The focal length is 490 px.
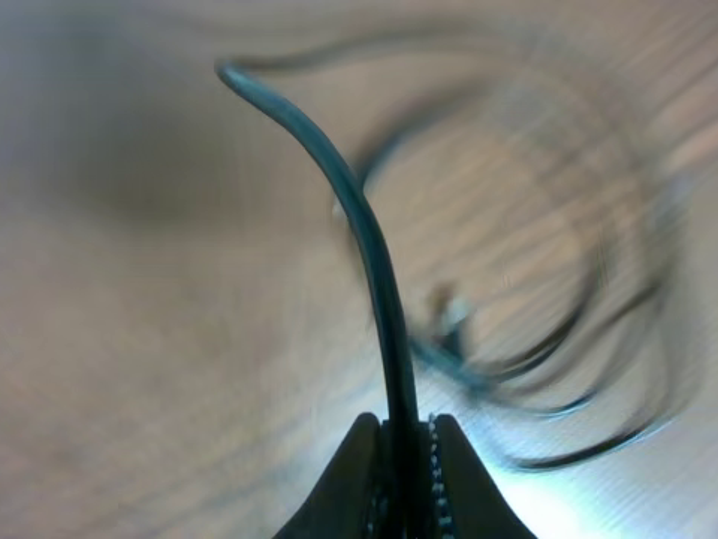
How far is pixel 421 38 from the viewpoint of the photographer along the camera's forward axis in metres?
0.273

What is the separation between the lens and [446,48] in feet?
0.898

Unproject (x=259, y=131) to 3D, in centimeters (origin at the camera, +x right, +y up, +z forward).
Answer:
(-5.1, 7.2, 25.9)

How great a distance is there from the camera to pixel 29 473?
0.774 feet

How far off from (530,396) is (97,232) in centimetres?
23.7

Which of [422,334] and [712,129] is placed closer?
[422,334]

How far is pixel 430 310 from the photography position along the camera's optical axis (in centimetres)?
26.0

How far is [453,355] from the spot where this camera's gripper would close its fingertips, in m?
0.170

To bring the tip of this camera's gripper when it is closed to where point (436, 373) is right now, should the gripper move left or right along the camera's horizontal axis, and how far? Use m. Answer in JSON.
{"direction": "right", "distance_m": 0.033}

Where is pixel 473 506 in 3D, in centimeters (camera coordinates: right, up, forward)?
(1.5, -3.0, 6.0)

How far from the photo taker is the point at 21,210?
0.245 metres

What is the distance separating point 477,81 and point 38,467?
29.5 centimetres

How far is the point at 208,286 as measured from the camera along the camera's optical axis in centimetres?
25.0

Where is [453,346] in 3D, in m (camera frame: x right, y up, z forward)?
(0.052, -0.042, 0.259)

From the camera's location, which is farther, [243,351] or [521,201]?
[521,201]

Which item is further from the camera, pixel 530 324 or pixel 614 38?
pixel 614 38

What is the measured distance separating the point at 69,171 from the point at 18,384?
0.102m

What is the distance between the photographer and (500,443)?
0.257m

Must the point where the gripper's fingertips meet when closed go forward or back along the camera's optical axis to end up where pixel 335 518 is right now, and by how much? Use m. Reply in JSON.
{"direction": "back", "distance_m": 0.035}

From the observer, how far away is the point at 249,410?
24.7cm

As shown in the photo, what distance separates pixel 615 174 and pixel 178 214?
0.246 metres

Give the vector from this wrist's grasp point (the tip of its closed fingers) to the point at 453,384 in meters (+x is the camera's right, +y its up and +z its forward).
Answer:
(0.042, -0.028, 0.163)

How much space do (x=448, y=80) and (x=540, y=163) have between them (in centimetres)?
7.2

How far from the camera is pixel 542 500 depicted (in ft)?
0.842

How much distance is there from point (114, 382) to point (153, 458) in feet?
0.134
